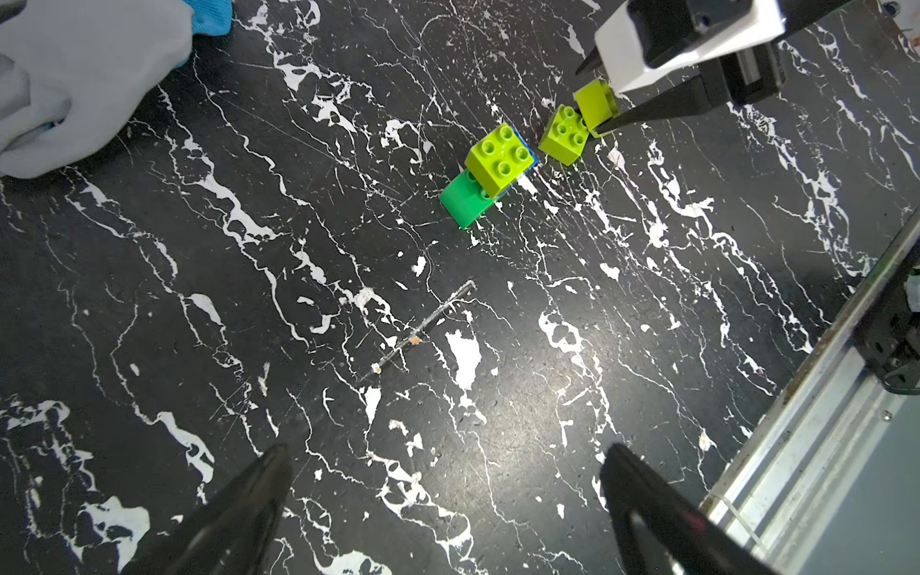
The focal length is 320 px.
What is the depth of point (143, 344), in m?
0.210
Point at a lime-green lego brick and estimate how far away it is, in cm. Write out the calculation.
Position in the image: (563, 140)
Edge pixels: (548, 124), (584, 145)
Size in pixels = √((584 - 548)² + (145 - 124)²) = 42 px
True size ≈ 3.4 cm
Depth = focal length × true size / size in pixels = 320 × 3.4 / 42 = 25.9 cm
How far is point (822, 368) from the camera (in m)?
0.305
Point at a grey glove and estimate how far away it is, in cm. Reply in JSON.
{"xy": [84, 52], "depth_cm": 19.8}
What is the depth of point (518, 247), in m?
0.265
